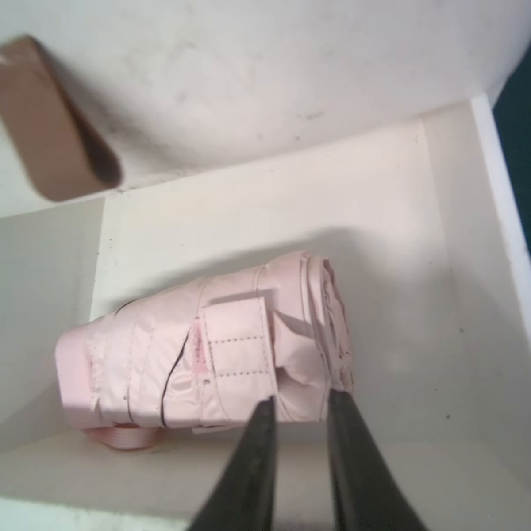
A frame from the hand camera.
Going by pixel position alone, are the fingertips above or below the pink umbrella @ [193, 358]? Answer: below
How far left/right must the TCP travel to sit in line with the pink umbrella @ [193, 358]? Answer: left by 4.3 cm
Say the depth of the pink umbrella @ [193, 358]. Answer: 12.3 cm
